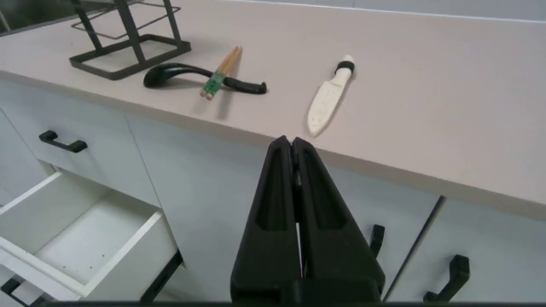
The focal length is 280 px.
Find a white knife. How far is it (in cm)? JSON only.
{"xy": [329, 96], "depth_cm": 32.7}
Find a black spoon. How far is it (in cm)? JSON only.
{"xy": [157, 77], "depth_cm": 35.6}
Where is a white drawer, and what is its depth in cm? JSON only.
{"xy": [77, 234], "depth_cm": 67.7}
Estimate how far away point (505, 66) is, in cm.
41.7
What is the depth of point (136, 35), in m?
0.392
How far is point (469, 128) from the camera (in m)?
0.289
